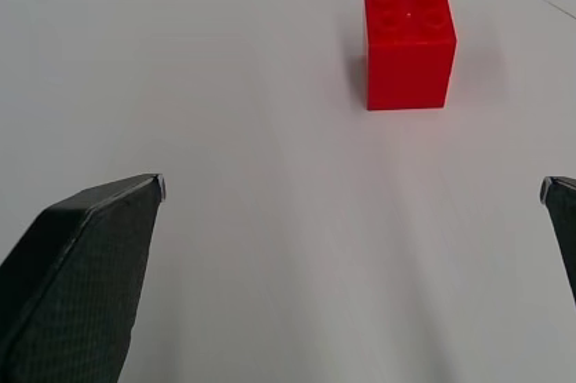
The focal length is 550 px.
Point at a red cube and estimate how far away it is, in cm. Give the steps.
Location: (408, 22)
Edges: (365, 46), (455, 44)
Apparent span = √((455 − 365)² + (46 − 44)²) = 90 px
Physical span ≈ 3.1 cm
Depth = focal length × physical span / apparent span = 550 × 3.1 / 90 = 18.9 cm
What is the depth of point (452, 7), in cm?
24.7
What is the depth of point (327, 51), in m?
0.238
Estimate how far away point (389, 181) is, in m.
0.198
